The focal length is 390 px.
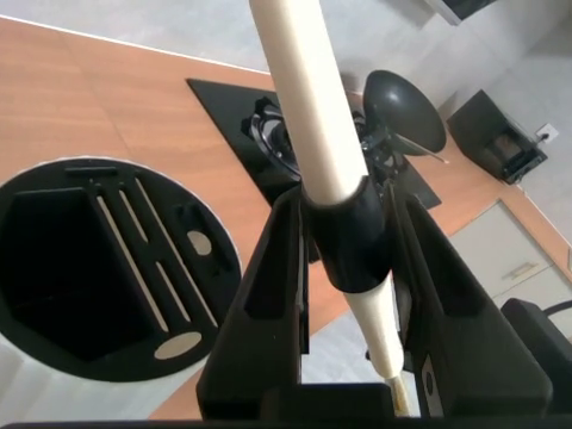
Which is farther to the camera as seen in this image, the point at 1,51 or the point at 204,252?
the point at 1,51

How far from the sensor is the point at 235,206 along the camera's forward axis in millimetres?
593

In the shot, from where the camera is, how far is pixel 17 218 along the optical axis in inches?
7.77

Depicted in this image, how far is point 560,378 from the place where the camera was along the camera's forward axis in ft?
0.476

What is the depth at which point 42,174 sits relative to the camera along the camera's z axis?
20.8 centimetres

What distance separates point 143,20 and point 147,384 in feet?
2.022

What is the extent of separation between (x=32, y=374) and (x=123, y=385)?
1.36 inches

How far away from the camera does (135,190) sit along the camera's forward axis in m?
0.242

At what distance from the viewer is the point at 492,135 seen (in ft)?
4.558

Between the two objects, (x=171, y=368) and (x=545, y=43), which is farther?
(x=545, y=43)

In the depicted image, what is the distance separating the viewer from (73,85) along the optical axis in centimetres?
54.5

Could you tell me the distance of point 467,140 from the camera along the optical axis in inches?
56.44

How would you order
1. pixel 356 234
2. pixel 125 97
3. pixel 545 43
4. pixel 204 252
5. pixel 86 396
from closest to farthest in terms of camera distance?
1. pixel 356 234
2. pixel 86 396
3. pixel 204 252
4. pixel 125 97
5. pixel 545 43

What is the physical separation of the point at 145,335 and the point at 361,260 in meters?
0.142

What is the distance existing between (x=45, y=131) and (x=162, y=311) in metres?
0.375

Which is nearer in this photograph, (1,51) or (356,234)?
(356,234)

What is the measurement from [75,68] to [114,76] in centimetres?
5.4

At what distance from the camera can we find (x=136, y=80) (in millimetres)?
625

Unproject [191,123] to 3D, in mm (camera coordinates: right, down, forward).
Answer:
(-154, -150, 648)

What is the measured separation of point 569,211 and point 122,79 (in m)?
1.663

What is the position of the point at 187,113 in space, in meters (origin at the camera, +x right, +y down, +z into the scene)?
(-0.163, -0.169, 0.660)

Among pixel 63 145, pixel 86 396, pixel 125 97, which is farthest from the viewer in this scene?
pixel 125 97

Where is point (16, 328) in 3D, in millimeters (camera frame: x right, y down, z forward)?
(-108, 46, 161)
